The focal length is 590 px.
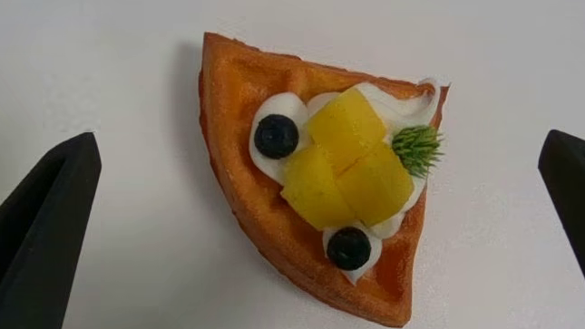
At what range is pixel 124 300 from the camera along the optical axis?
0.667 ft

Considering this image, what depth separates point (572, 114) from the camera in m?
0.232

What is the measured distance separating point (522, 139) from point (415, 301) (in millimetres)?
76

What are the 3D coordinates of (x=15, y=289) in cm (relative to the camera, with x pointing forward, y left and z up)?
(7.8, 3.8, -1.7)

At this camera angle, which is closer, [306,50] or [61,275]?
[61,275]

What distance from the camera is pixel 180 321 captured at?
0.204 meters

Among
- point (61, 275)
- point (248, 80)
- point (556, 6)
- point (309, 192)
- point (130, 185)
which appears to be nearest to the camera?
point (61, 275)

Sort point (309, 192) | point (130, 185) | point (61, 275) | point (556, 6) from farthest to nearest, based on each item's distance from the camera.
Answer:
point (556, 6) → point (130, 185) → point (309, 192) → point (61, 275)

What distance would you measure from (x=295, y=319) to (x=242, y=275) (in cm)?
2.5

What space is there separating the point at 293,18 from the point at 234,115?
61mm

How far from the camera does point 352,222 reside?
170 mm

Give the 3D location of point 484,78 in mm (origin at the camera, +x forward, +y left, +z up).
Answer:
(230, -75, 34)

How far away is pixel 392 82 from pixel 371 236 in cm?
5.2

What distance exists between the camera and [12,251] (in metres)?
0.089

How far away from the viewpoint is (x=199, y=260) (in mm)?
208

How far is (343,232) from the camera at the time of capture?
16.8 cm

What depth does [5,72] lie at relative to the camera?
0.209 metres

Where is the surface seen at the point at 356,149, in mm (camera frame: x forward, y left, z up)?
(163, -18, 4)

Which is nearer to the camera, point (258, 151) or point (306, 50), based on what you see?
point (258, 151)

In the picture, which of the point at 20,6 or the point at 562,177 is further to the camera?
the point at 20,6

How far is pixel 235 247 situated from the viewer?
21.0cm

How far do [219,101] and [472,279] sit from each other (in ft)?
0.377
